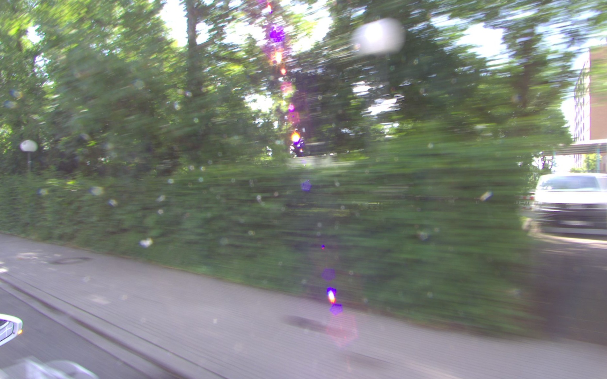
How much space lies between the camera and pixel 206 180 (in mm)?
6057

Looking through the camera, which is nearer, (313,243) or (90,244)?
(313,243)

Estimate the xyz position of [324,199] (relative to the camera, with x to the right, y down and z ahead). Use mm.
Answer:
(300, 136, 4501)

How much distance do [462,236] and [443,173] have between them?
703mm

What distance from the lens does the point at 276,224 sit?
5.25 meters

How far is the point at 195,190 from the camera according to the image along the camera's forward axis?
6.50 m

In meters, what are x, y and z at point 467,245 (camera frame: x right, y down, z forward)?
(1.76, 0.59, 3.45)

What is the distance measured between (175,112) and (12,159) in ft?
48.6

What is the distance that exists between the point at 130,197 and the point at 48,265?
219cm

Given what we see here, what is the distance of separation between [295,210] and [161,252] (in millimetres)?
3902

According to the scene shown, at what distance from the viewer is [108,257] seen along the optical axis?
25.7 feet

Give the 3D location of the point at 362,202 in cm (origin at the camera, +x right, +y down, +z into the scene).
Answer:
(75, 16, 408)

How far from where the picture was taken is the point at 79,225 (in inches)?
389

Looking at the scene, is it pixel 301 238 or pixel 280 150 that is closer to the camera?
pixel 301 238

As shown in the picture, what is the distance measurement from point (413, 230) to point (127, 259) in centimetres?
665

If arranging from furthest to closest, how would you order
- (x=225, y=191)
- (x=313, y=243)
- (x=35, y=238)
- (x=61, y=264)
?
(x=35, y=238) > (x=61, y=264) > (x=225, y=191) > (x=313, y=243)

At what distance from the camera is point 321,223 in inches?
187

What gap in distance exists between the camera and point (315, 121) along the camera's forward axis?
8864 millimetres

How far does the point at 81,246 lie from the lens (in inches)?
373

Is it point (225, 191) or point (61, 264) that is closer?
point (225, 191)

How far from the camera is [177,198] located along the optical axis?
6.76 metres

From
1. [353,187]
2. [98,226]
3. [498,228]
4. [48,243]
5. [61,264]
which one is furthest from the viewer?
[48,243]

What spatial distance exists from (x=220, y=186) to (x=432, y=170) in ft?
12.3
